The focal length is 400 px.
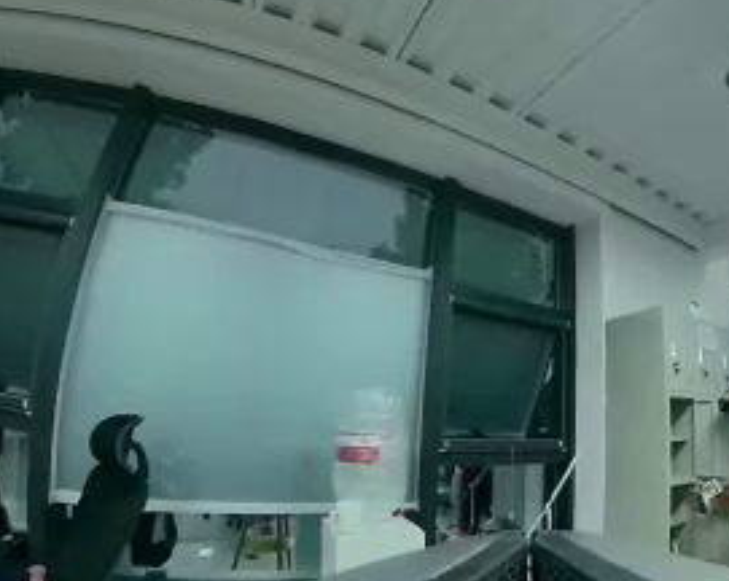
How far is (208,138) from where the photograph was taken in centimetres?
206.9

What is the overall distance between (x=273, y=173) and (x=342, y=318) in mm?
806

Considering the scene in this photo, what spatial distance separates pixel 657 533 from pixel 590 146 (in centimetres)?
220.8

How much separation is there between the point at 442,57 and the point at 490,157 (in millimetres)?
564

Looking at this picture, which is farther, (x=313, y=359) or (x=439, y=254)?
(x=439, y=254)

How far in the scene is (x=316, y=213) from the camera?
212.5cm

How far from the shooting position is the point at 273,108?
6.534ft

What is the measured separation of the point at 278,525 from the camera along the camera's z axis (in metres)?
1.78

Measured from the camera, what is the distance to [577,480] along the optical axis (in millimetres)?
1895

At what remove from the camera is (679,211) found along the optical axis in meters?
2.42

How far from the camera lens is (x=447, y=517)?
2.10 m

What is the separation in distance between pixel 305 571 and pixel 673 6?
3.02m

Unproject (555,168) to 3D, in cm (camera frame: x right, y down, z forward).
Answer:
(105.3, -74.5, 214.5)

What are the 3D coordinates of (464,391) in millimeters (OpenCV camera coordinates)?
(518, 546, 2108)

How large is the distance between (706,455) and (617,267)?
1.26 metres

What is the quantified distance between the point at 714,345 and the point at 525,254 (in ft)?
4.23

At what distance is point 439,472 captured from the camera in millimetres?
1835

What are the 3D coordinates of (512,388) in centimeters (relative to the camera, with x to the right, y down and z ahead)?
(83.8, 57.2, 220.2)

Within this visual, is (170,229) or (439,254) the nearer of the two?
(170,229)

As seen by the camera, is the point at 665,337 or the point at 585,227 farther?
the point at 585,227

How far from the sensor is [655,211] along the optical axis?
2.33m
